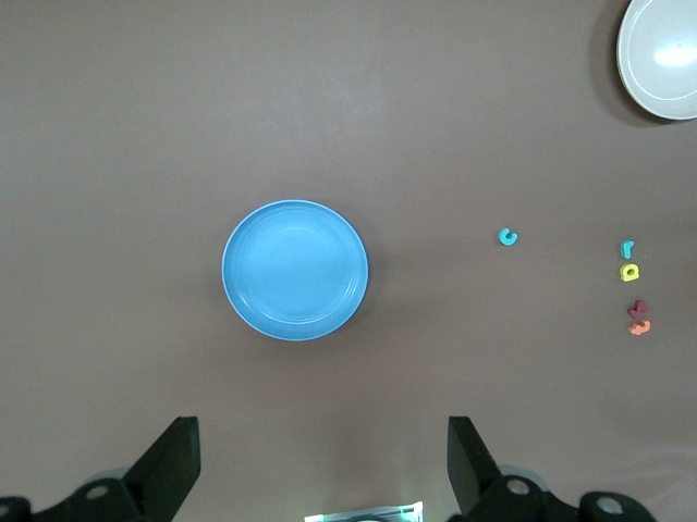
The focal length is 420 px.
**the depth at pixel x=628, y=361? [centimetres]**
66.7 cm

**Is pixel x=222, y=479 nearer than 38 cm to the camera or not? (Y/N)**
N

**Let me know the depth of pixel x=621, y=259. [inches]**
24.7 in

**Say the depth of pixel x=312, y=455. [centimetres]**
67.0 cm

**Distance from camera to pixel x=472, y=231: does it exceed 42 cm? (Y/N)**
Y

